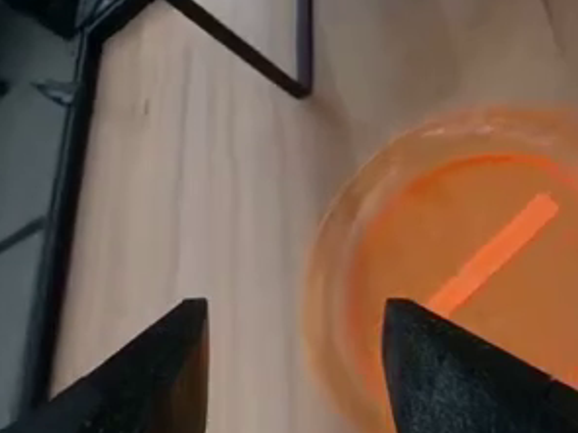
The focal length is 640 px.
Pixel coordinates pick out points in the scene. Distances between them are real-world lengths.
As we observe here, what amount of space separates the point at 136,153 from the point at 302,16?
0.177m

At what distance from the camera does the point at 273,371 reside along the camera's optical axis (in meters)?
0.334

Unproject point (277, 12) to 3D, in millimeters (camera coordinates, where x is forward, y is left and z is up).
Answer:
(458, 9, 146)

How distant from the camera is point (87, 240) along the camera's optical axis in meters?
0.513

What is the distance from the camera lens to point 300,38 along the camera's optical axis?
426 millimetres

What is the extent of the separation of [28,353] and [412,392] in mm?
446

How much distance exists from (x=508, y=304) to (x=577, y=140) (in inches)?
2.96

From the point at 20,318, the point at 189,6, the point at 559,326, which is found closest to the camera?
the point at 559,326

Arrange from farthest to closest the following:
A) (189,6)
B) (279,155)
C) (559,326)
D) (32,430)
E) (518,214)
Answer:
(279,155), (189,6), (518,214), (559,326), (32,430)

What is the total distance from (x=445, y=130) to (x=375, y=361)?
0.384 feet

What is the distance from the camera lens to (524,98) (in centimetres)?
30.1

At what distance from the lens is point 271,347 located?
1.120 ft

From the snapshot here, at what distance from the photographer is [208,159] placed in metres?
0.444

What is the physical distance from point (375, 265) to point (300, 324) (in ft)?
0.169

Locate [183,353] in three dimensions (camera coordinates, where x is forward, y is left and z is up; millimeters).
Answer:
(82, 14, -18)

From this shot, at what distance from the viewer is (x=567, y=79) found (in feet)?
0.952

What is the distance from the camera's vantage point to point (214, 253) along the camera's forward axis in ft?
1.320

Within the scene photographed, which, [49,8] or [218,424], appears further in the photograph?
[49,8]

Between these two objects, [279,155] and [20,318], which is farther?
[20,318]

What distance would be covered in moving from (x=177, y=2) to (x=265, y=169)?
116mm

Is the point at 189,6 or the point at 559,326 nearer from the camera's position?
the point at 559,326

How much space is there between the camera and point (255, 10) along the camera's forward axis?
479 millimetres

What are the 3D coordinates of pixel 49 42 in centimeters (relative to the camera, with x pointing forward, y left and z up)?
(340.2, 131.0, 95.4)
